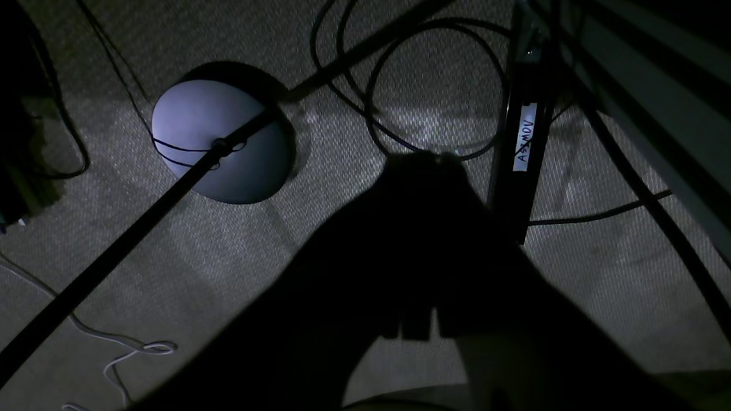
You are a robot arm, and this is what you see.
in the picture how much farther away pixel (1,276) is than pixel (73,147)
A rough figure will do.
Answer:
0.26 metres
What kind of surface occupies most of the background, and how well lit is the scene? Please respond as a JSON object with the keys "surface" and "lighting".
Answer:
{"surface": "greyish, textured, carpet-like floor", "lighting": "dim"}
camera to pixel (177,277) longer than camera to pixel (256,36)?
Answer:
yep
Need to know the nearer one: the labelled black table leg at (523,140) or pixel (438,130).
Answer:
the labelled black table leg at (523,140)
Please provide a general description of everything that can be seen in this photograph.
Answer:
The photograph shows a dimly lit, textured greyish floor with several dark cables and a thin pale cord lying across it. A pale, rounded disc with a dark pole crossing it stands at the upper left, while a black upright piece bearing a white handwritten label is at the upper right. A large dark silhouette, apparently the gripper, fills the lower centre, and a ridged grey surface occupies the upper right corner.
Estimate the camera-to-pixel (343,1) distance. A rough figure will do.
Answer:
0.62 metres
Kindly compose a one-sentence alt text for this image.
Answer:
A dark gripper silhouette is seen above a dim floor with scattered cables, a pale round disc and a labelled black upright piece.
